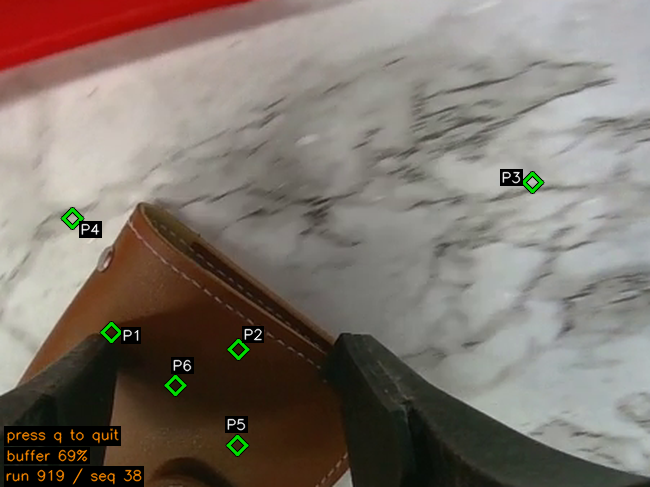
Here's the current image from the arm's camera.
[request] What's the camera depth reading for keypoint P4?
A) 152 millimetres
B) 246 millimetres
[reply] A)
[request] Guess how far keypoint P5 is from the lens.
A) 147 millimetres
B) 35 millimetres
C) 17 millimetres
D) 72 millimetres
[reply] A)
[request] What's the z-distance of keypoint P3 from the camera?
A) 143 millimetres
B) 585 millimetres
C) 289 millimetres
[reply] A)
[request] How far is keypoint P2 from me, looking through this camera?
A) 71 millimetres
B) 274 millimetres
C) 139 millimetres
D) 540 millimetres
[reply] C)
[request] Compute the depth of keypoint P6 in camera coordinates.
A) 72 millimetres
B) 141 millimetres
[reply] B)
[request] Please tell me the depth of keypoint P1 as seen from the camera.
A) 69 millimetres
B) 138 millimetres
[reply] B)
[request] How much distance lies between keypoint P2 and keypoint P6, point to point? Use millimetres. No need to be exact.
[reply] 18 millimetres
